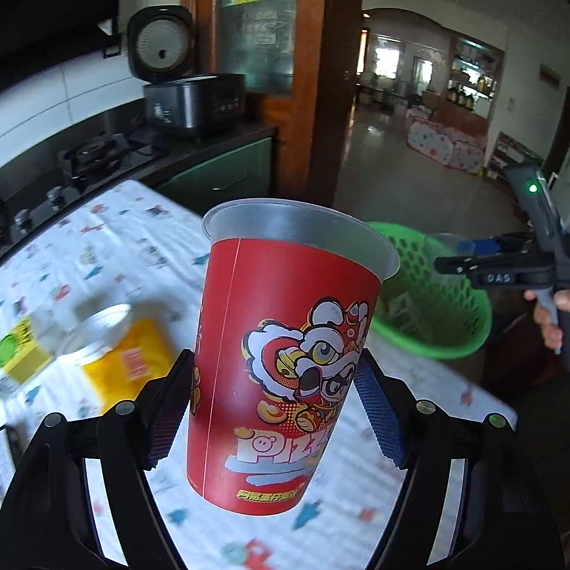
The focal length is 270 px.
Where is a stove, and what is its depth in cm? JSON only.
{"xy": [94, 165], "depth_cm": 58.7}
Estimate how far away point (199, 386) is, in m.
0.088
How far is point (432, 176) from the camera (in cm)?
248.2
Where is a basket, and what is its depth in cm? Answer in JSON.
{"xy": [430, 317], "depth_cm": 45.0}
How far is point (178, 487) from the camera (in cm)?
16.5
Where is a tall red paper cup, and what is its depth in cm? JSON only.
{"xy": [294, 278], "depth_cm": 8.0}
